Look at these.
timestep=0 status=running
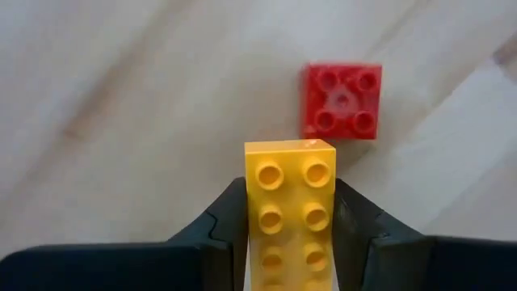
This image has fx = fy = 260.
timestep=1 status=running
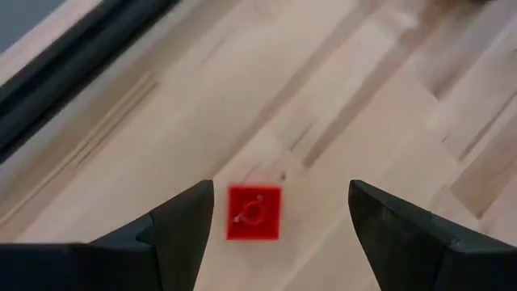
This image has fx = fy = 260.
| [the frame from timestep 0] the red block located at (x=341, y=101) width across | 32mm |
